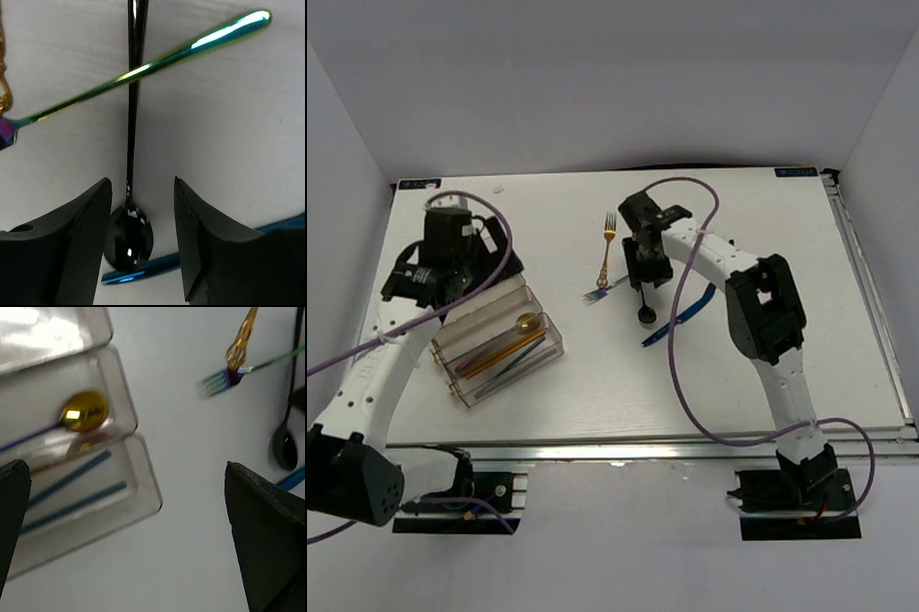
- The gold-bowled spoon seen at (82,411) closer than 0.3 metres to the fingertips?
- yes
